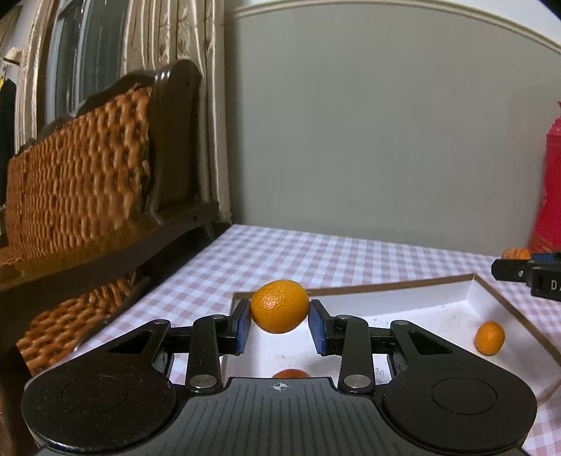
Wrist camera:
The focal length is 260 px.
What distance separates the white tray from the camera? Tell me briefly.
Answer:
Roughly 29.6 cm.
What distance separates the small orange at x=279, y=304 from the camera? Tell me briefly.
Answer:
Roughly 13.9 cm.
Is the small orange at x=279, y=304's width under 1.6 cm?
Answer:
No.
